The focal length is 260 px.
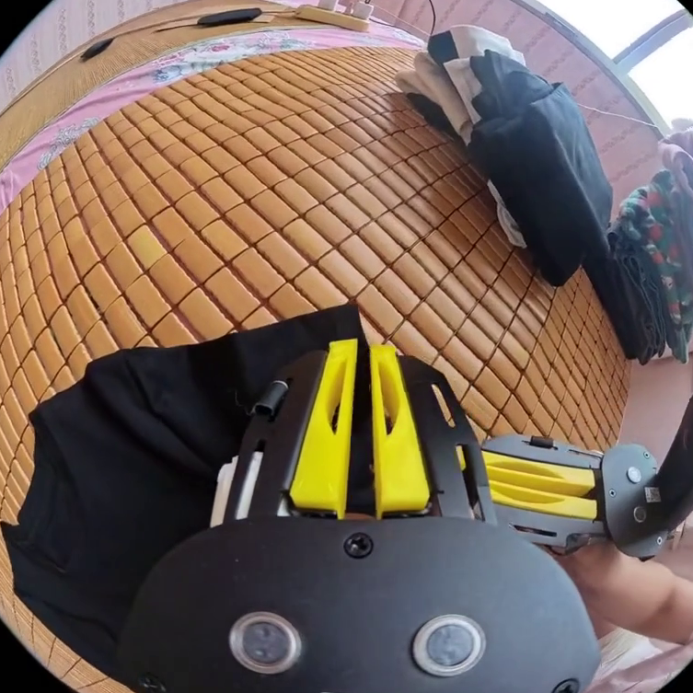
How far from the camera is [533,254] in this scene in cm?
21.6

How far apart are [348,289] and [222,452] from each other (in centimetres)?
12.5

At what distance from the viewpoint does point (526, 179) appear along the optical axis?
16.7 centimetres

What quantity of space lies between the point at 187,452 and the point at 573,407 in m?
0.346

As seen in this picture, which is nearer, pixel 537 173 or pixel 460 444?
pixel 460 444

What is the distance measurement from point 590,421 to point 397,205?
329 millimetres

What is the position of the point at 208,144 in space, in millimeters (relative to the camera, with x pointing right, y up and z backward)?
(-123, 171, -164)

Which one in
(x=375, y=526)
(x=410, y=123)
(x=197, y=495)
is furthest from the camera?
(x=410, y=123)

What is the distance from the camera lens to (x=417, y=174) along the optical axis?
0.212 m

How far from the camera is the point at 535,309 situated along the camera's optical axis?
0.217m

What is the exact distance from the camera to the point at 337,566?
0.042 metres

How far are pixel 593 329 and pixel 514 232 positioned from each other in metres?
0.187

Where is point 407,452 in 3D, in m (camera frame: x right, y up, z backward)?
(0.018, -0.031, -0.071)

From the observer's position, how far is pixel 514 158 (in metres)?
0.161

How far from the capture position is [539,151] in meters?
0.141

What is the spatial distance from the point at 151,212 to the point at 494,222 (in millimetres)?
314

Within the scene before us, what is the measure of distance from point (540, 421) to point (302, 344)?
0.221 meters

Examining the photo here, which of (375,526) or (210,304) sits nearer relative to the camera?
(375,526)

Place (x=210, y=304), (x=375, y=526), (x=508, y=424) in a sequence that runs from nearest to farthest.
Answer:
(x=375, y=526) < (x=210, y=304) < (x=508, y=424)

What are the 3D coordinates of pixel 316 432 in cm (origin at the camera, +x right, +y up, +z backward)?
(-1.0, -2.7, -7.8)

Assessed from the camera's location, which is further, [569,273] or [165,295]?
[569,273]

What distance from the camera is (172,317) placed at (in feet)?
0.451

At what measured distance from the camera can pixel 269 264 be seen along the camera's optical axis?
15.9 centimetres
